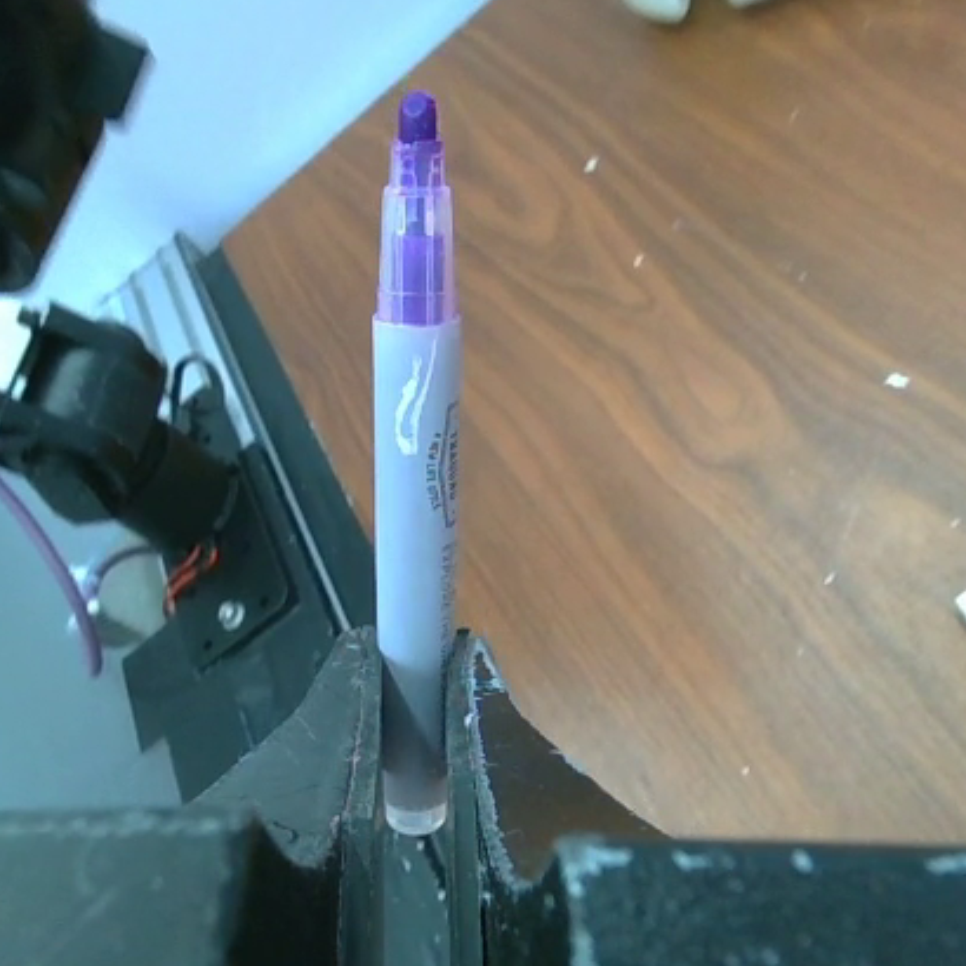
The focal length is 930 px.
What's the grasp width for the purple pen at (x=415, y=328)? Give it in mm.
10 mm
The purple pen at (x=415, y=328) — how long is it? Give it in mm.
97 mm
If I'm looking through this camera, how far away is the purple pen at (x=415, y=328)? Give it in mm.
112 mm
